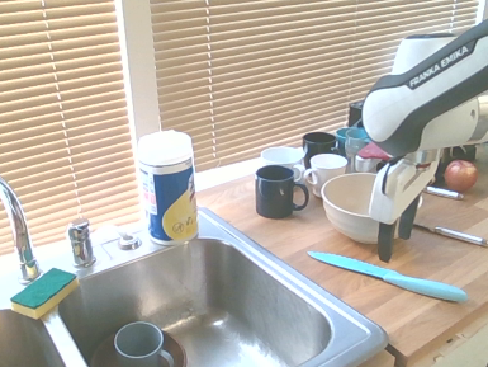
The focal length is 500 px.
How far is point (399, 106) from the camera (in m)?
0.58
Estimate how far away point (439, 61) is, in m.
0.52
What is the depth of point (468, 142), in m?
0.62
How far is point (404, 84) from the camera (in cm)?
57.0
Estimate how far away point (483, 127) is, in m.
0.60
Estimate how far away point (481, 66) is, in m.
0.48
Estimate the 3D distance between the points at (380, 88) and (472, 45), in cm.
13.3
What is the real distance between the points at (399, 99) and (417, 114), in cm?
3.0
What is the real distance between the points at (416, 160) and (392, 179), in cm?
5.6
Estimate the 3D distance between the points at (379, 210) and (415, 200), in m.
0.15
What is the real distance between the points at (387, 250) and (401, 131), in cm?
27.6
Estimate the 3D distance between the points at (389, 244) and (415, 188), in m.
0.10
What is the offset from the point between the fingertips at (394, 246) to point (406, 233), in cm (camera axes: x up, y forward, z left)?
2.0, 2.2, -2.8
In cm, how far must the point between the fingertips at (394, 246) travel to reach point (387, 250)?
5.6
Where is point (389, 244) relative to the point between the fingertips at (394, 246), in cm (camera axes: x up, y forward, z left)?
1.3, -5.6, 3.1
